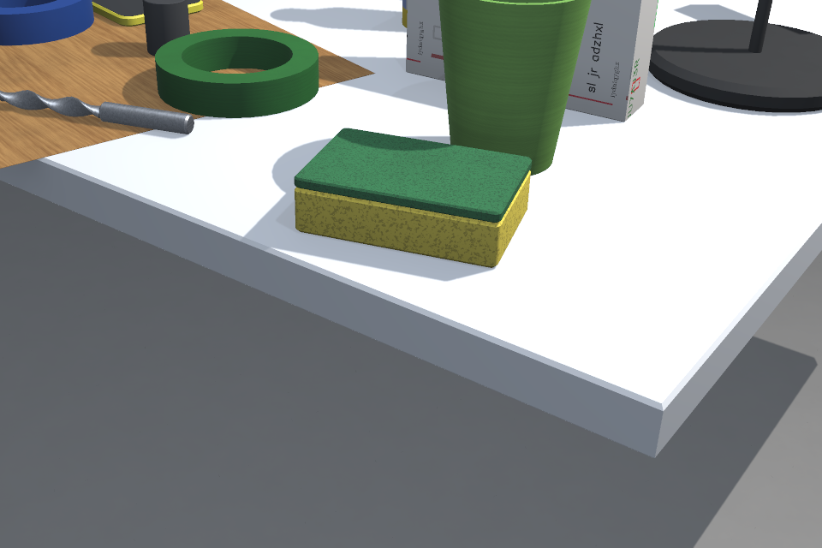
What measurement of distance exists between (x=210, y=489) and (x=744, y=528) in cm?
73.2

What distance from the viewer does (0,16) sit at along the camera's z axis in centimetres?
82.2

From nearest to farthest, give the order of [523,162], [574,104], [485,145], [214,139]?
1. [523,162]
2. [485,145]
3. [214,139]
4. [574,104]

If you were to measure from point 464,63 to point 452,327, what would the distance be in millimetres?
178

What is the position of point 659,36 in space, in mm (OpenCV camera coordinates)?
(189, -181, 842)

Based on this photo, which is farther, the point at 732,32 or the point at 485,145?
the point at 732,32

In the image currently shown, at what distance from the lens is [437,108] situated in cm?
75.2

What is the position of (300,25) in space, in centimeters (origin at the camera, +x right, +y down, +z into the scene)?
(-8.9, -20.1, 89.7)

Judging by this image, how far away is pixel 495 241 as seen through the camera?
1.830 ft

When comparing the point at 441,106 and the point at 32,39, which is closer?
the point at 441,106

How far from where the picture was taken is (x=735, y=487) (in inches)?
61.81

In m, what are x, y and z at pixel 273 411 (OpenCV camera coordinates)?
(-0.210, 0.210, 1.690)

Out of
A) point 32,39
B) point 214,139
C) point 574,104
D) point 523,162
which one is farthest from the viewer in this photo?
point 32,39

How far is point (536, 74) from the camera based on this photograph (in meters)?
0.620

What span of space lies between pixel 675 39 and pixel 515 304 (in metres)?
0.384

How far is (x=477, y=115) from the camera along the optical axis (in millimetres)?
641

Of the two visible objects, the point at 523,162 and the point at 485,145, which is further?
the point at 485,145

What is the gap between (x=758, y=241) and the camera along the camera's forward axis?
1.973 ft

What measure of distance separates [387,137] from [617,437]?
227mm

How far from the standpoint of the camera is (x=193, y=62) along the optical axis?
30.83 inches

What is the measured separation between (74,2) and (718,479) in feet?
3.713

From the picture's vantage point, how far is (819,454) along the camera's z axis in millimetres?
1639

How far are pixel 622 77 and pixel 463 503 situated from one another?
0.917 metres
